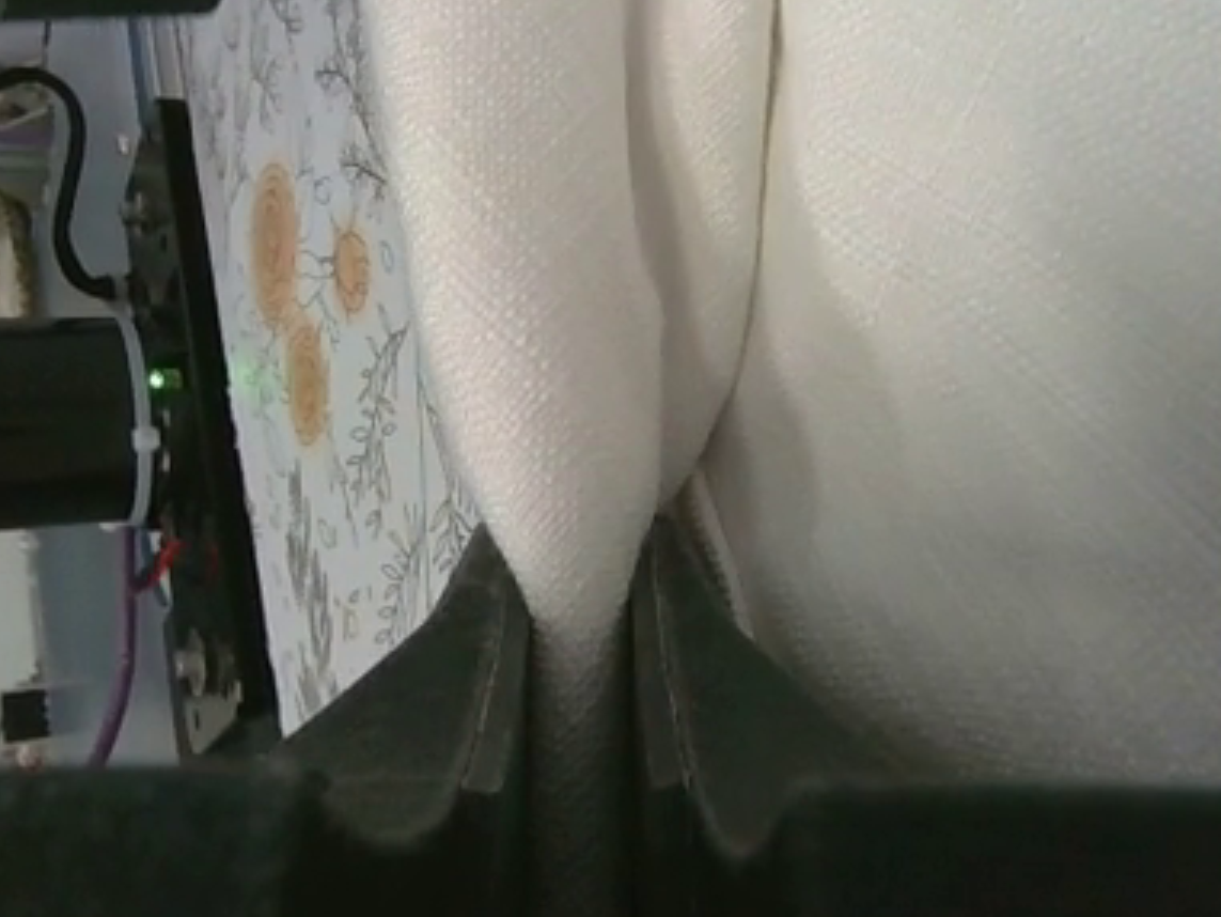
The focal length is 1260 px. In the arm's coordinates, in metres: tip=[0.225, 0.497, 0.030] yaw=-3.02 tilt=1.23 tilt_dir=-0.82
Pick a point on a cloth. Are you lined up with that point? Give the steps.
Cloth: pixel (1174, 431)
Going straight down, the gripper lands at: (683, 537)
Gap right in the image ~ 0.067 m
Gap up in the image ~ 0.015 m
Image right, in the arm's axes = (cos(yaw), sin(yaw)) = (cos(-3.02), sin(-3.02)) = (-0.993, -0.121)
Image up, in the arm's axes = (-sin(yaw), cos(yaw)) = (0.121, -0.993)
Move = gap right * image right + gap up * image up = 0.067 * (-0.993, -0.121) + 0.015 * (0.121, -0.993) = (-0.065, -0.023) m
Goal = tip + move = (0.225, 0.497) + (-0.065, -0.023) = (0.160, 0.474) m
Distance to move = sqrt((-0.065)**2 + (-0.023)**2) = 0.069 m
Lined up (within 0.02 m)? 0.069 >= 0.02, so no
